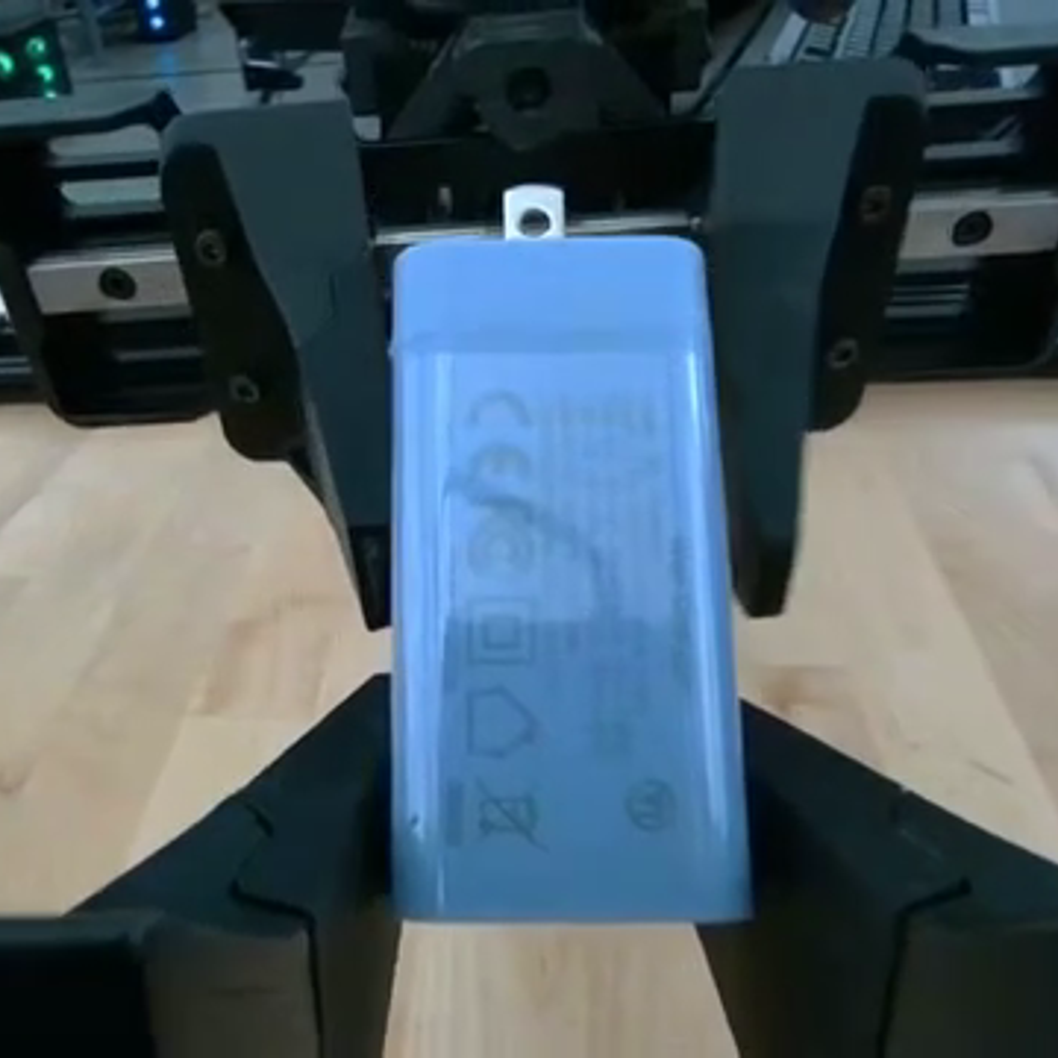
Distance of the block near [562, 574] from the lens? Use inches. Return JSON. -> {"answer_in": 2.8}
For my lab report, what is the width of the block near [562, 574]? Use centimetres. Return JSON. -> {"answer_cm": 2.6}
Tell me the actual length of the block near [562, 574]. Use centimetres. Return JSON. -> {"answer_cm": 5.3}
